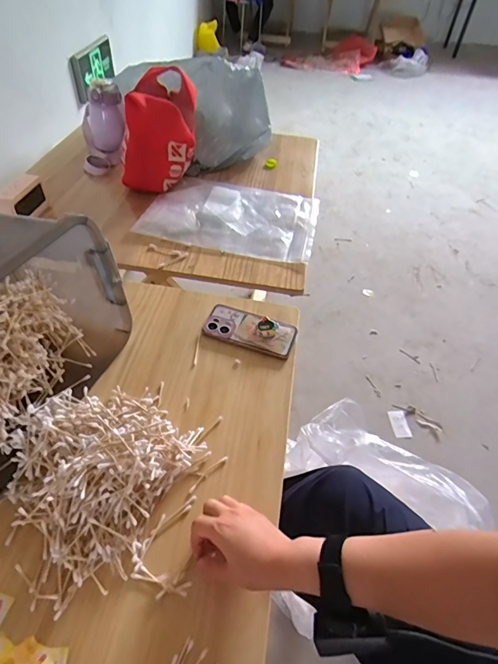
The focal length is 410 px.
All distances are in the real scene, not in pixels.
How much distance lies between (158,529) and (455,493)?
620mm

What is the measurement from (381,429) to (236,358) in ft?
2.384

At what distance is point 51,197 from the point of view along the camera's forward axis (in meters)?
1.061

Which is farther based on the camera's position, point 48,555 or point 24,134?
point 24,134

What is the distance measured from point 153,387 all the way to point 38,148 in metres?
0.989

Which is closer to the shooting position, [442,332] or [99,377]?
[99,377]

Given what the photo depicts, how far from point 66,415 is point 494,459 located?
1221mm

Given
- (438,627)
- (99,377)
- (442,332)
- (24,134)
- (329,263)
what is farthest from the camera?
(329,263)

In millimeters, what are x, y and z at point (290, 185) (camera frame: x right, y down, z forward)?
(121, -425, 1187)

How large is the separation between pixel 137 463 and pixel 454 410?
1181 mm

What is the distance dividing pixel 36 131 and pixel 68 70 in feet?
1.256

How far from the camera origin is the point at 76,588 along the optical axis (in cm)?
47.1

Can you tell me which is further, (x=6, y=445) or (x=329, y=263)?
(x=329, y=263)

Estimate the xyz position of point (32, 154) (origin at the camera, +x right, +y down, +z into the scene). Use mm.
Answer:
(-646, -529, 1218)

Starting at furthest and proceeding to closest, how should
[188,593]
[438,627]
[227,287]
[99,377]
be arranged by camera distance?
[227,287], [99,377], [188,593], [438,627]

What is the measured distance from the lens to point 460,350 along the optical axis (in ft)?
5.306

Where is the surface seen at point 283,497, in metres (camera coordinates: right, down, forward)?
(0.049, 0.234, 0.577)

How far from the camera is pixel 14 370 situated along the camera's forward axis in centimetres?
57.2

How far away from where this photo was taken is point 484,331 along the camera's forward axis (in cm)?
168.2

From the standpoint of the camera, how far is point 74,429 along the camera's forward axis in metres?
0.569

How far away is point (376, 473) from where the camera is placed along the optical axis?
94.9 cm

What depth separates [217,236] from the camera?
95.6 centimetres

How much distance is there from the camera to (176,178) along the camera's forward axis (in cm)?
109.1
